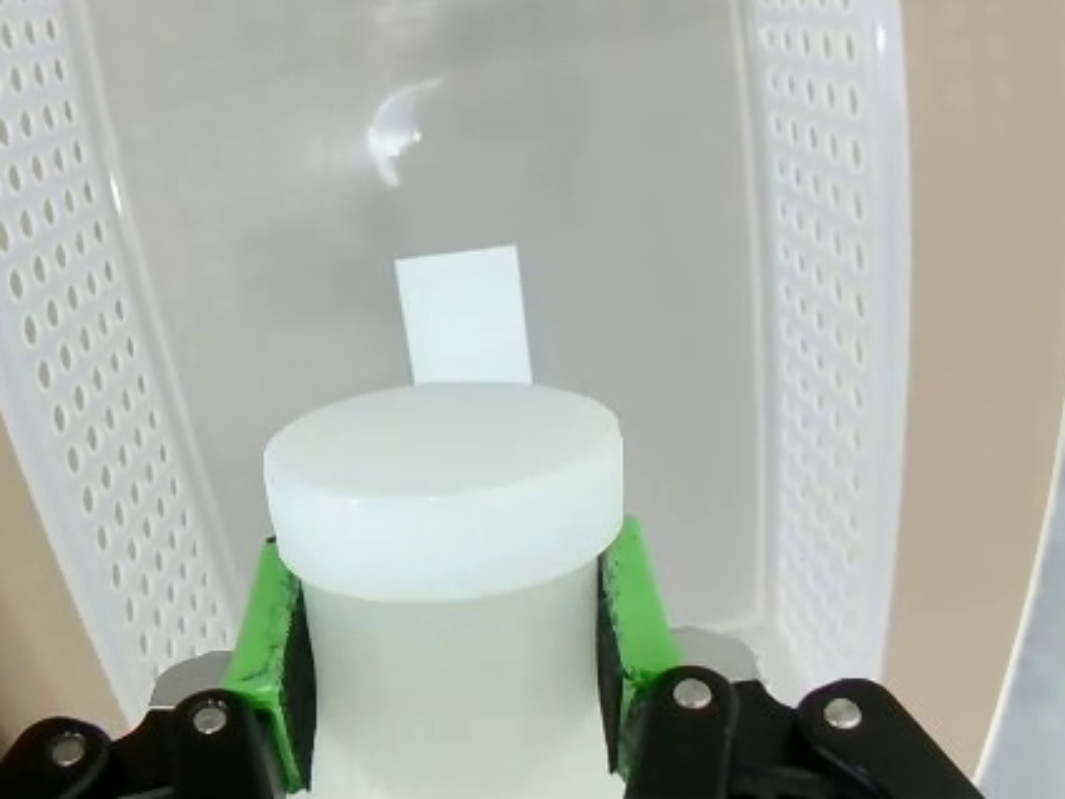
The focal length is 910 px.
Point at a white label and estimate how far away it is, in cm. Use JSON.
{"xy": [465, 315], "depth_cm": 26.8}
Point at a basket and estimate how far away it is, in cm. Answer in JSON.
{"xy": [16, 257], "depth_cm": 20.4}
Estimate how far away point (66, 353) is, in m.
0.225
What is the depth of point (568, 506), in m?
0.124
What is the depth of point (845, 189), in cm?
19.7
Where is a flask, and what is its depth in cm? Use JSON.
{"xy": [440, 483], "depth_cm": 12.1}
